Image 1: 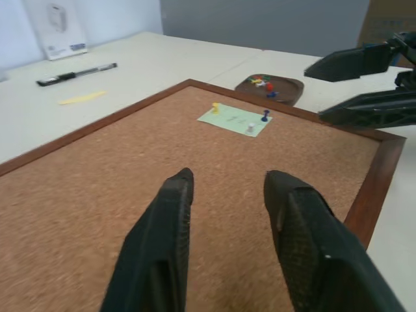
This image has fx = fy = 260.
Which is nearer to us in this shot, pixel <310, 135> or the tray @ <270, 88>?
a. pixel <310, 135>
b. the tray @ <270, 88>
a
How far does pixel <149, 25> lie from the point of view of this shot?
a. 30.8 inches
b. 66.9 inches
a
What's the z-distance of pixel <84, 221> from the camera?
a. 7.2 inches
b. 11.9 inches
a
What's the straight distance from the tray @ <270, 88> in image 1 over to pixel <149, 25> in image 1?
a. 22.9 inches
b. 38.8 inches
a
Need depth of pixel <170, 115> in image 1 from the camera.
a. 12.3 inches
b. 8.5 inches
a
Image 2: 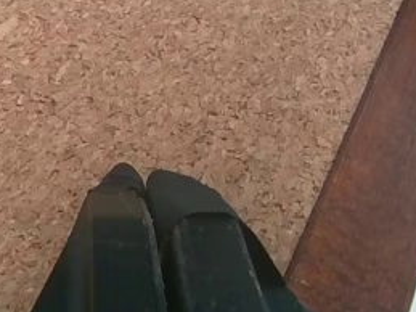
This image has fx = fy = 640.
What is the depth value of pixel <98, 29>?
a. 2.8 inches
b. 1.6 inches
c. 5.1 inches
c
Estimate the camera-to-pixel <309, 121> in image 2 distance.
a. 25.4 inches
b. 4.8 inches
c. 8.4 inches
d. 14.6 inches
b
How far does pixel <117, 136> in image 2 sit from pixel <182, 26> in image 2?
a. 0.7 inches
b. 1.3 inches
b
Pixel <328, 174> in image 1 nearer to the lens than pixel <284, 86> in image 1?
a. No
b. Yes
b
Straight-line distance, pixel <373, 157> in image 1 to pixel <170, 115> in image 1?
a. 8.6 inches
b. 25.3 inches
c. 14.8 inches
a
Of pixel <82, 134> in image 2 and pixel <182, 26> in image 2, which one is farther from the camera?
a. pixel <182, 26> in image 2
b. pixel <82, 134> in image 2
a
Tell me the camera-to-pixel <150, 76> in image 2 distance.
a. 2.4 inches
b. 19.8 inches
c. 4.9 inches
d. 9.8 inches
c
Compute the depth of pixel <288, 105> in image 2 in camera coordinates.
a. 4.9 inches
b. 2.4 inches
a
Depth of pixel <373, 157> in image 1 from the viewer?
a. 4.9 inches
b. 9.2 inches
b
